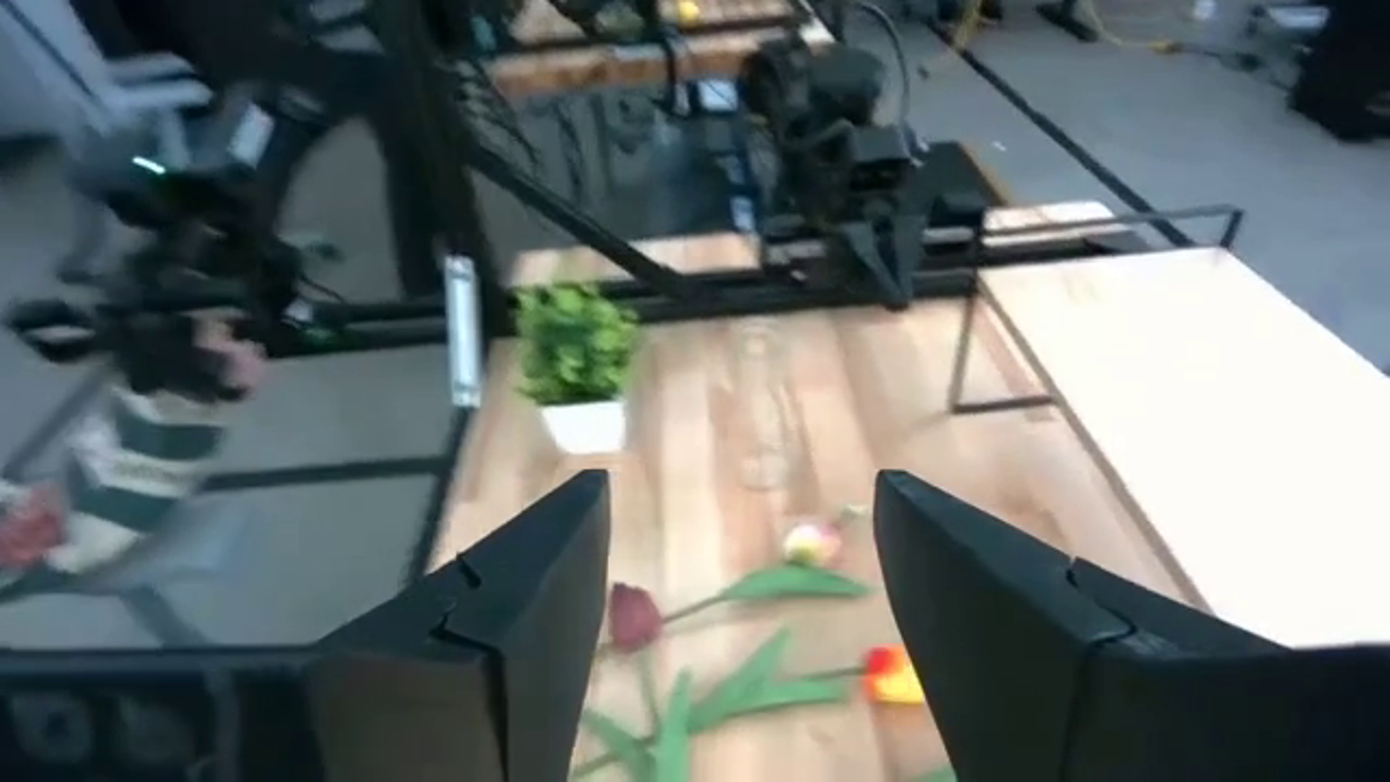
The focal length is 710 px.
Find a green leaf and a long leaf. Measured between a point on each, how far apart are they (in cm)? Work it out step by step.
Green leaf: pixel (674, 739), depth: about 44.2 cm
Long leaf: pixel (717, 707), depth: about 46.2 cm
Difference in the image plane: about 3.0 cm
Depth difference = 46.2 - 44.2 = 2.0 cm
Straight-line distance = sqrt(difference in the image plane^2 + depth difference^2) = sqrt(3.0^2 + 2.0^2) = 3.6 cm
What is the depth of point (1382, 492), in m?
0.380
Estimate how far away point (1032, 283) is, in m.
0.542
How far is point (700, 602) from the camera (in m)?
0.522
